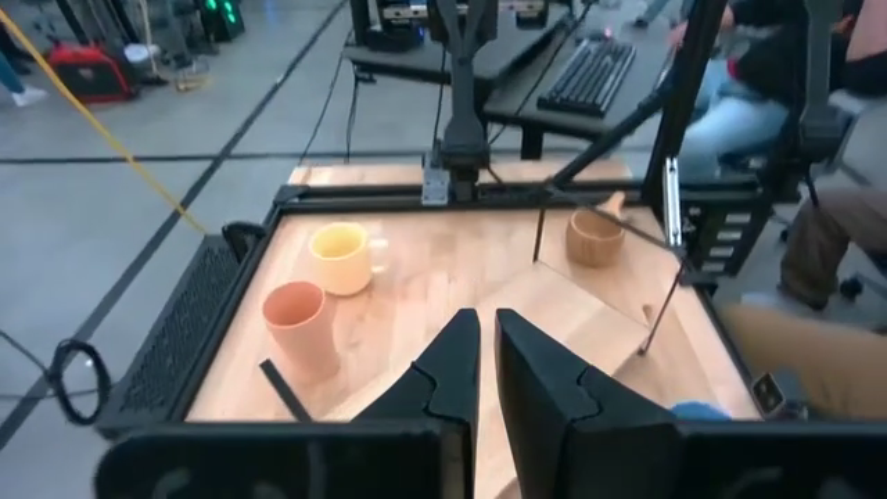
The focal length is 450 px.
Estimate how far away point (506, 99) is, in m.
1.09
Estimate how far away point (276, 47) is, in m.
4.58
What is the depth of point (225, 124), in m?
3.24
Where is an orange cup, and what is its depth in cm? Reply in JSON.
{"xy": [297, 307], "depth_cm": 56.6}
